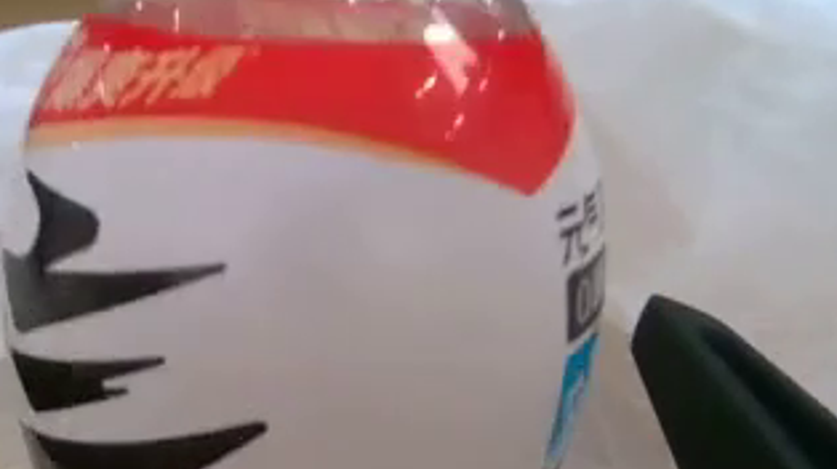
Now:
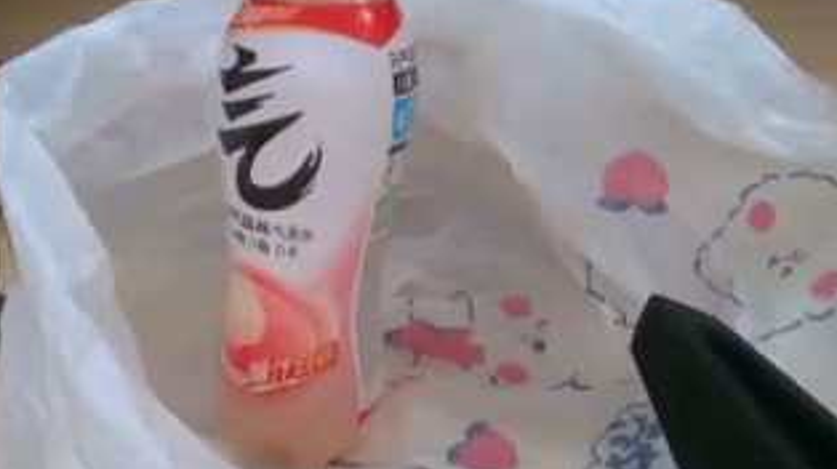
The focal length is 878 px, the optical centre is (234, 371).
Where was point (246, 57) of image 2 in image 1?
[70, 226]
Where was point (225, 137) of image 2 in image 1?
[40, 448]
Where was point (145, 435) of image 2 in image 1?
out of view
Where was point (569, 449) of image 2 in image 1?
out of view
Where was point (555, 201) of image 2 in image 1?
hidden
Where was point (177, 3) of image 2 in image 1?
out of view
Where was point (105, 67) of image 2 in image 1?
out of view
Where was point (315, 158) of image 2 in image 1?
out of view
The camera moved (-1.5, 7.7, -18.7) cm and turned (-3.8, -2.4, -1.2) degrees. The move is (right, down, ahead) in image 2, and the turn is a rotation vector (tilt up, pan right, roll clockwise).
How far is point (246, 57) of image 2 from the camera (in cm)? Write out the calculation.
Match in image 1: (70, 226)
Lens distortion: small
Without the rotation = (70, 226) rotated by (3.8, 2.4, 1.2) degrees = (110, 164)
Shift in x = 110 - 246 = -136 px
Pixels from centre = 110 - 234 = -124 px
Depth = (focal length × move right - pixels from centre × move ahead) / shift = (878 × (-1.5) - (-124) × (-18.7)) / (-136) = (-1317 - 2318.8) / (-136) = -3635.8 / (-136) = 26.7 cm
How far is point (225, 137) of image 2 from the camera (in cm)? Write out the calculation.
Match in image 1: (40, 448)
Lens distortion: small
Without the rotation = (40, 448) rotated by (3.8, 2.4, 1.2) degrees = (78, 386)
Shift in y = 386 - 137 = 249 px
Pixels from centre = 386 - 371 = 15 px
Depth = (focal length × move down - pixels from centre × move ahead) / shift = (878 × 7.7 - 15 × (-18.7)) / 249 = (6760.6 - (-280.5)) / 249 = 7041.1 / 249 = 28.3 cm
